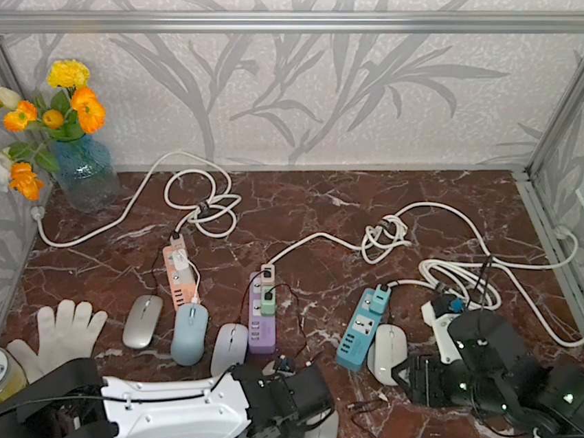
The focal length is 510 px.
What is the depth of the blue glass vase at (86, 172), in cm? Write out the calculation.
True size ≈ 11.5 cm
Edges: (59, 177), (114, 168)
Size in the image = sqrt((114 - 59)^2 + (177 - 168)^2) = 56 px
Depth = focal length * true size / size in the image = 510 * 11.5 / 56 = 104.7 cm
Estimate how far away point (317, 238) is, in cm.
109.9
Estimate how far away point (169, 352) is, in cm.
92.0
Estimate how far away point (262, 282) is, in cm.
95.8
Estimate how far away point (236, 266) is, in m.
1.059
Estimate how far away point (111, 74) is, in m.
1.074
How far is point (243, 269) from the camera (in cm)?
105.6
